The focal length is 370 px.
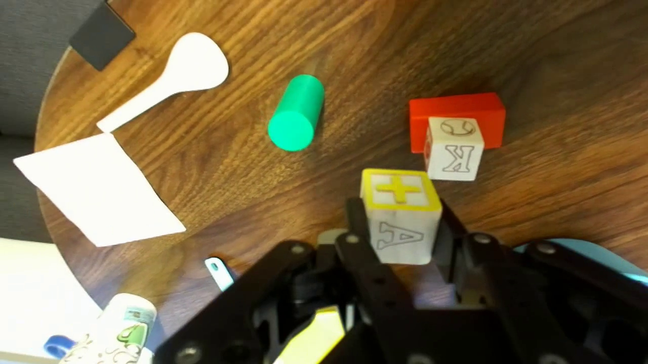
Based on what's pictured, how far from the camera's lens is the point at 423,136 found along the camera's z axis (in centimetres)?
25.3

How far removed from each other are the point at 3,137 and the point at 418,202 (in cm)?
149.8

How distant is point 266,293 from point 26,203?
1.36 metres

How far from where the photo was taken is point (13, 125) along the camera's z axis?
1170 mm

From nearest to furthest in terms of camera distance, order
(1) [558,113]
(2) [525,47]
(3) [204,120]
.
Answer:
(2) [525,47], (1) [558,113], (3) [204,120]

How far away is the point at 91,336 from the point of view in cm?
43.6

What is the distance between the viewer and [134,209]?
1.243 feet

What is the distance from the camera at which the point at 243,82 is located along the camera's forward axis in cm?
27.9

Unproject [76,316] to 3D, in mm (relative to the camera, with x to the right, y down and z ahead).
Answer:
(-760, 404, 1130)

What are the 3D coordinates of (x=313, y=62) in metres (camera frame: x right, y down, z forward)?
(-0.009, -0.086, 0.263)

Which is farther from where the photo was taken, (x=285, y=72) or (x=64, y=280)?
(x=64, y=280)

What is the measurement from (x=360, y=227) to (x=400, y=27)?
162 mm

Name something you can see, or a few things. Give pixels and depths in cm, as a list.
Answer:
- green cylinder (298,111): 22.4 cm
- red block (455,107): 24.8 cm

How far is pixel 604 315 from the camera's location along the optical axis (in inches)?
3.93

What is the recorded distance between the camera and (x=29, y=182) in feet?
3.56

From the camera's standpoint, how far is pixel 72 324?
43.86 inches

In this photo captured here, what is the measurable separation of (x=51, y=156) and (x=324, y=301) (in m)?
0.35

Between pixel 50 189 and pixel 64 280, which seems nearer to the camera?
pixel 50 189
